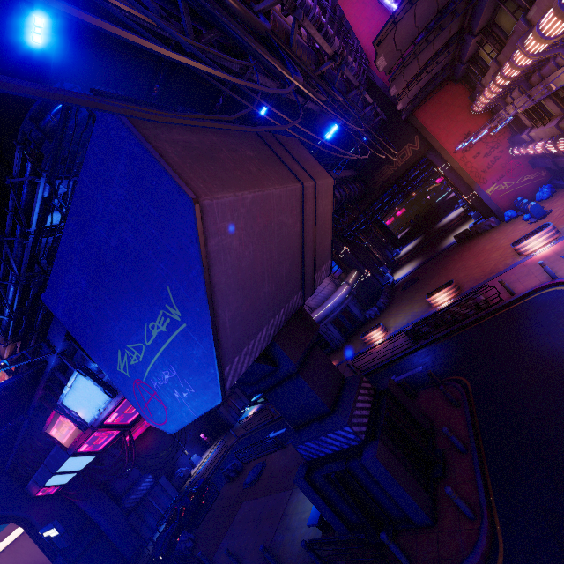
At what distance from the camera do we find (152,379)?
816 cm

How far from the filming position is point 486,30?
47.8 ft

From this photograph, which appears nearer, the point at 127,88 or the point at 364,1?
the point at 127,88

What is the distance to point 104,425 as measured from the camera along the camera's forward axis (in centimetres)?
1224

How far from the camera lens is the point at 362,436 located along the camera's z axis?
9586 millimetres

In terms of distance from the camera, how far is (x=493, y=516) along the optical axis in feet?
25.9

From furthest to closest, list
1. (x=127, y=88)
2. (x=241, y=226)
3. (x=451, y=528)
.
(x=127, y=88) → (x=451, y=528) → (x=241, y=226)

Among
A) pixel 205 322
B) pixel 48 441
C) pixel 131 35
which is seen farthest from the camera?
pixel 48 441

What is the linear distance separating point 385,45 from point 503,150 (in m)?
19.9

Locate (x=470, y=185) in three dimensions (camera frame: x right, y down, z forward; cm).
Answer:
(1674, -859, 2509)

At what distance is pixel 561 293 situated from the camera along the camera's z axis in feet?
42.5

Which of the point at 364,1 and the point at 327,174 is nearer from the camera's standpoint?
the point at 327,174

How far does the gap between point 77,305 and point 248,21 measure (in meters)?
8.46

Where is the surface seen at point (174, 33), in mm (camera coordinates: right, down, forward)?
(-911, -2093, 2379)

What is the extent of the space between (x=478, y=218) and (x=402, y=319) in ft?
51.5

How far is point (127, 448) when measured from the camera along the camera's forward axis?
14359mm

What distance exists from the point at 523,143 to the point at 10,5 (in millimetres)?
28783

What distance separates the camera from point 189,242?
5.73 m

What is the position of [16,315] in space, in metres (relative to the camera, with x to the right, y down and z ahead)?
(-21.60, 2.76, 22.92)

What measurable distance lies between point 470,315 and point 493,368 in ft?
15.9

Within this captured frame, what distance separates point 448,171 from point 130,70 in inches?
1080

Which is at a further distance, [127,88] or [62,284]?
[127,88]

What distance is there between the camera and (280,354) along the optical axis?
381 inches
